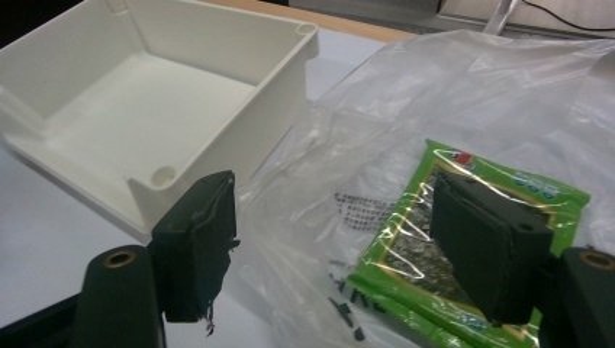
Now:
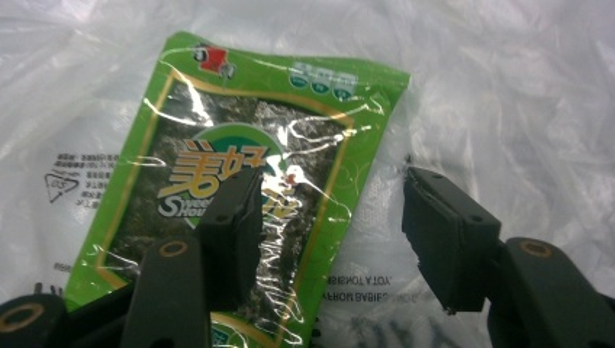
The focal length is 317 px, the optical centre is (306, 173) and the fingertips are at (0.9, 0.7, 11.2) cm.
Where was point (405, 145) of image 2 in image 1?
[587, 236]
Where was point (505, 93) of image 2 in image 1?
out of view
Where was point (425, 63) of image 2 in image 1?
[595, 191]
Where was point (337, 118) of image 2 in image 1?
[541, 207]
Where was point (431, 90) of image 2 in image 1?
[606, 207]
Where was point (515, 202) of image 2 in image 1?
out of view
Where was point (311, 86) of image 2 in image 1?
[526, 186]
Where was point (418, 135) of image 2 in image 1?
[598, 232]
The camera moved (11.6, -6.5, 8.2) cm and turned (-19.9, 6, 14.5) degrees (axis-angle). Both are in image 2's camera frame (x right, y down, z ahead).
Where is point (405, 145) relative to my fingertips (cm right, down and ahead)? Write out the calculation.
Same point in image 1: (587, 236)
Lens distortion: small
With the camera's turn undone = (587, 236) rotated by (19.9, -6, -14.5) degrees = (532, 60)
Shift in x = 532 − 405 = 127 px
Pixels from centre = 532 − 306 = 226 px
Depth = (focal length × move right − pixels from centre × move ahead) ÷ shift = (317 × 11.6 − 226 × 8.2) ÷ 127 = (3677.2 − 1853.2) ÷ 127 = 1824 ÷ 127 = 14.4 cm
Right of the camera = (x − centre x) × depth ÷ focal length = (405 − 306) × 14.4 ÷ 317 = 4.5 cm
Down from the camera = (y − centre y) × depth ÷ focal length = (145 − 173) × 14.4 ÷ 317 = -1.3 cm
From the fingertips = (right, down, depth) − fingertips = (4.5, -1.3, 14.4) − (0.9, 0.7, 11.2) = (3.6, -2.0, 3.2) cm
Between the fingers? no
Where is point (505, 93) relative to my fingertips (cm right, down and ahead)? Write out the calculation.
Same point in image 1: out of view, so can't triangulate
Estimated depth ≈ 13.0 cm
Right of the camera = (x − centre x) × depth ÷ focal length = (505 − 306) × 13.0 ÷ 317 = 8.2 cm
Down from the camera = (y − centre y) × depth ÷ focal length = (93 − 173) × 13.0 ÷ 317 = -3.3 cm
From the fingertips = (right, down, depth) − fingertips = (8.2, -3.3, 13.0) − (0.9, 0.7, 11.2) = (7.3, -4.0, 1.8) cm
Between the fingers? no
